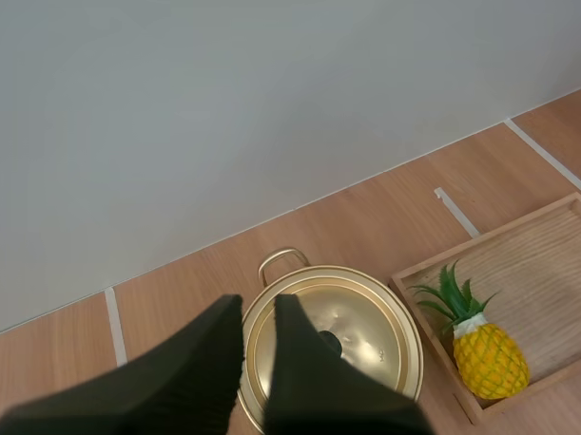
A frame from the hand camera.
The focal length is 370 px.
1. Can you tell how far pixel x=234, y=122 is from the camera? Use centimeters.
34.1 cm
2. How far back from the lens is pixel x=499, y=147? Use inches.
20.5 in
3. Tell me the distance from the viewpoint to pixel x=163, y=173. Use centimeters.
35.7 cm
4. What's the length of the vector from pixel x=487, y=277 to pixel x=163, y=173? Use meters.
0.368 m
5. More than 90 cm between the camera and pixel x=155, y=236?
no
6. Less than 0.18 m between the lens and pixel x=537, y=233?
no
